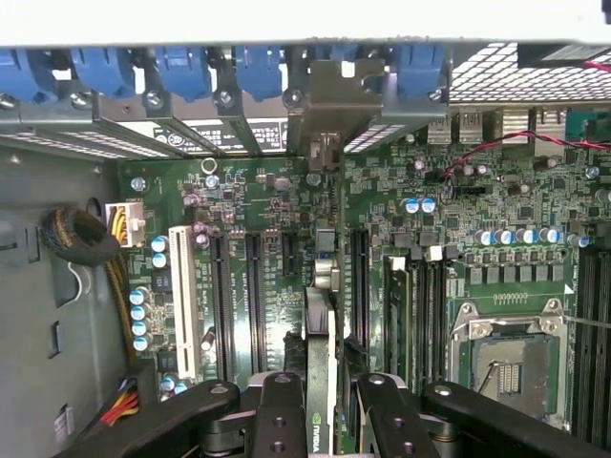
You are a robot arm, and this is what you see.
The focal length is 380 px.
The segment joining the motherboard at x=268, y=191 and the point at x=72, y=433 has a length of 15.2 cm.
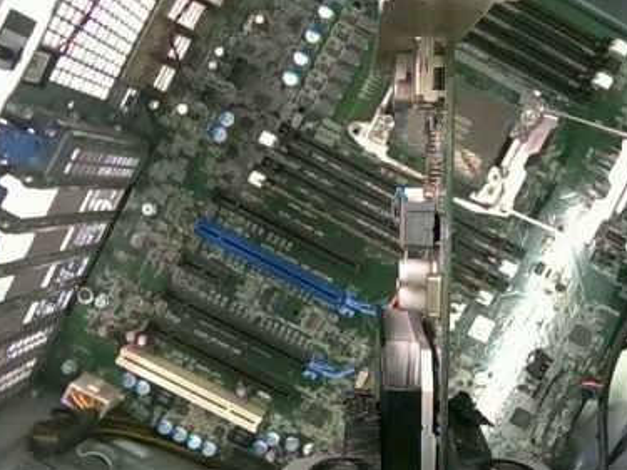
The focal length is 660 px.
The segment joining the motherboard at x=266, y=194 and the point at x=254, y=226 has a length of 1.9 cm.
